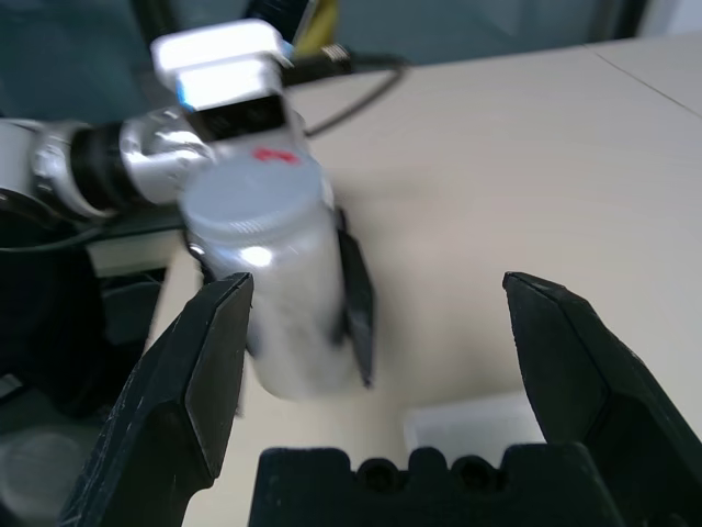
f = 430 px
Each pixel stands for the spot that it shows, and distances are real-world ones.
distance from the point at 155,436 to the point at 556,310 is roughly 8.5 centimeters
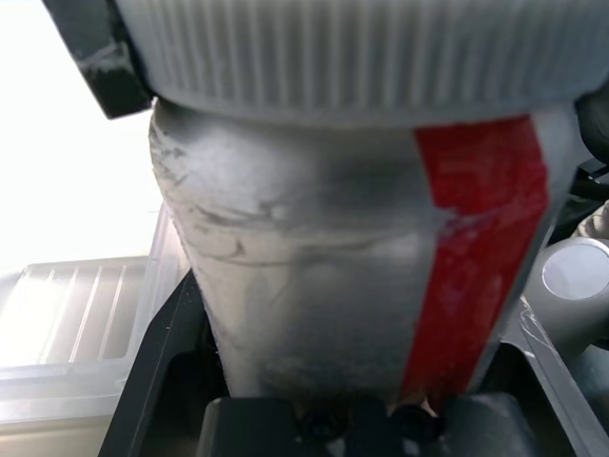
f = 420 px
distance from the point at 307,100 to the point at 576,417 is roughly 6.4 centimeters
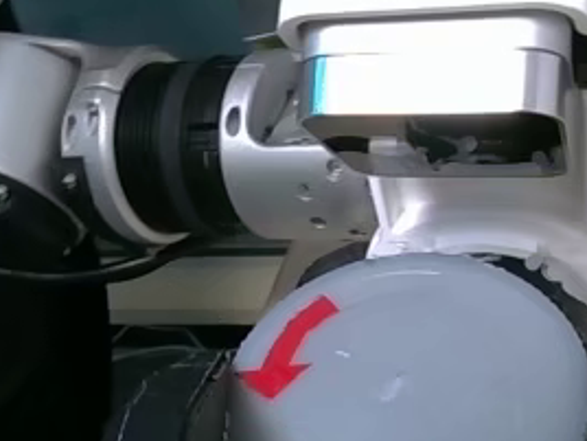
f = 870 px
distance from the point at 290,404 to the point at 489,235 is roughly 11.0 centimeters
